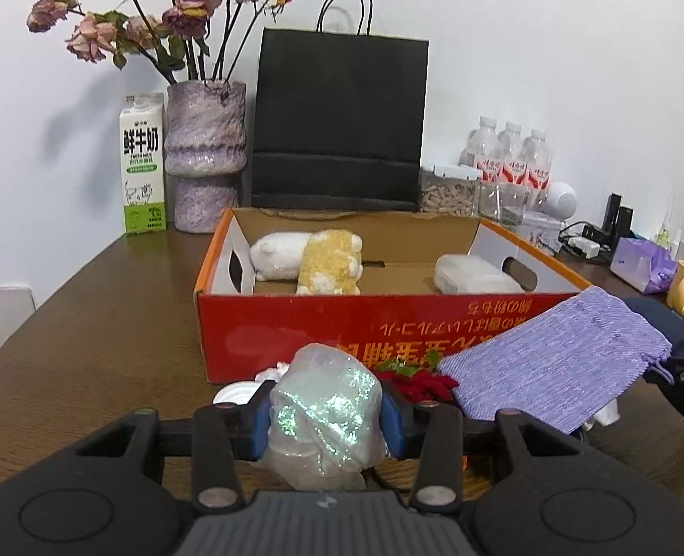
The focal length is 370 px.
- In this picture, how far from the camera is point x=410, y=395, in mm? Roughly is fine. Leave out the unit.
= 204
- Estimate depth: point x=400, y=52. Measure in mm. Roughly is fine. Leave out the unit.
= 487
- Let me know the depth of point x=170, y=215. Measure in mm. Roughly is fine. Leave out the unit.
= 607
